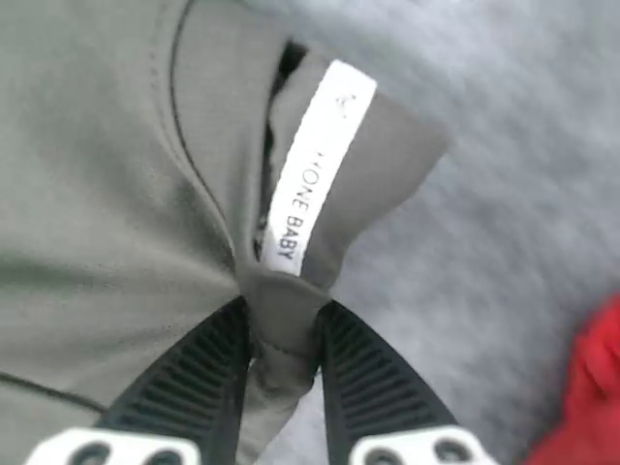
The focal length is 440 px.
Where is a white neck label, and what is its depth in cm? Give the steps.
Pixel: (305, 165)
Endpoints: (270, 269), (354, 67)
Apparent size = sqrt((354 - 270)**2 + (269 - 67)**2) = 219 px
True size ~ 5.4 cm
Depth = focal length * true size / apparent size = 440 * 5.4 / 219 = 10.8 cm
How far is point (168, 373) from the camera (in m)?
0.090
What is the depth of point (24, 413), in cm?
12.7
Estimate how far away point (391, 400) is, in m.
0.088
